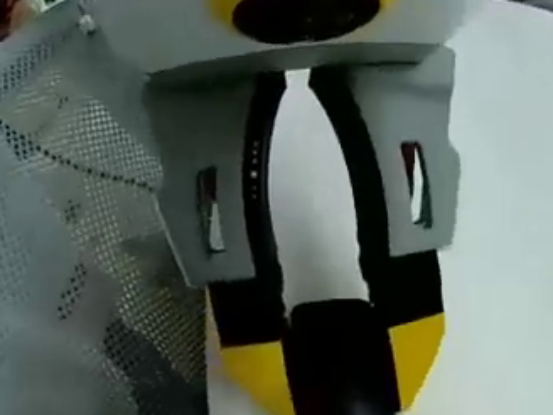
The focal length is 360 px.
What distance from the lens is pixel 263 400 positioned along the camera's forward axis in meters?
0.124

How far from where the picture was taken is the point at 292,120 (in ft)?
0.899

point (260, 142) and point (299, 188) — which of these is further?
point (299, 188)

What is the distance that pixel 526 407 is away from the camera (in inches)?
4.44

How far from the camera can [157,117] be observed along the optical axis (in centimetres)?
10.2

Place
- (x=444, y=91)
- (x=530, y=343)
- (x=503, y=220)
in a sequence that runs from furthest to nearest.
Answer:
(x=503, y=220)
(x=530, y=343)
(x=444, y=91)

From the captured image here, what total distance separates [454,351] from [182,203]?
0.133 metres

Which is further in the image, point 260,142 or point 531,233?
point 531,233

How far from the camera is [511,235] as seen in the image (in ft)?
0.580

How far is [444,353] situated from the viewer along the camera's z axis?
140 mm

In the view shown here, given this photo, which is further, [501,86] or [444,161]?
[501,86]

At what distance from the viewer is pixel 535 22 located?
1.548 feet

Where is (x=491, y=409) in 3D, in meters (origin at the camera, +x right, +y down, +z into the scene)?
(0.093, 0.087, 0.117)

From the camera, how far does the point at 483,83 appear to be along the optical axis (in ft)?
0.975

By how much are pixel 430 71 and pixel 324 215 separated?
121 millimetres

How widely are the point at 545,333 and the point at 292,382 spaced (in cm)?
13.1

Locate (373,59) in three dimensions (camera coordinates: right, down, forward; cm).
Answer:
(2.5, -4.3, 9.4)

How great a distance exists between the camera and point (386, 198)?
107mm

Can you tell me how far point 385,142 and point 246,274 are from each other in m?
0.060

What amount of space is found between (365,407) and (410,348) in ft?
0.110

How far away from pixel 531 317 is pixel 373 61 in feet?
0.488

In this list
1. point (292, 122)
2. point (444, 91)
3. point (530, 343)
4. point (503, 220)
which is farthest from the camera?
point (292, 122)

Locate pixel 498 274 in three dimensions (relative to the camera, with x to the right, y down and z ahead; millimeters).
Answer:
(118, 32, 162)
